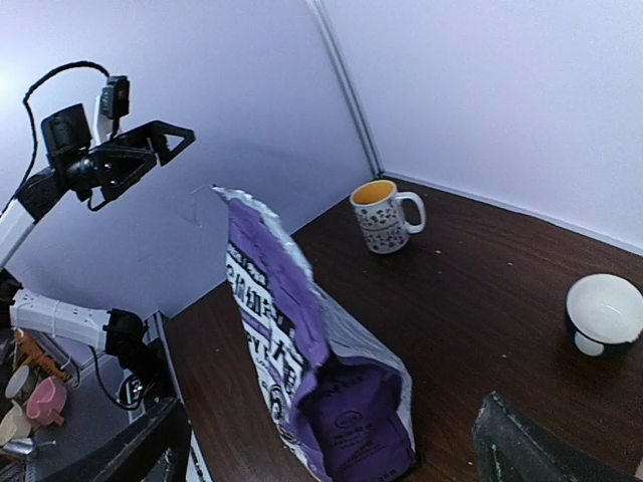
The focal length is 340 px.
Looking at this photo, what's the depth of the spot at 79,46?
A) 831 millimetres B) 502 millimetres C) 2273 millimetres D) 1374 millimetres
B)
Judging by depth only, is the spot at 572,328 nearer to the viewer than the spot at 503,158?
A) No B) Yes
B)
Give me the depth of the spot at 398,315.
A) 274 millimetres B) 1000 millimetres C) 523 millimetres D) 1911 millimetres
C)
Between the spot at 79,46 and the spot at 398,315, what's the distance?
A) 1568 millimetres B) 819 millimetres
B)
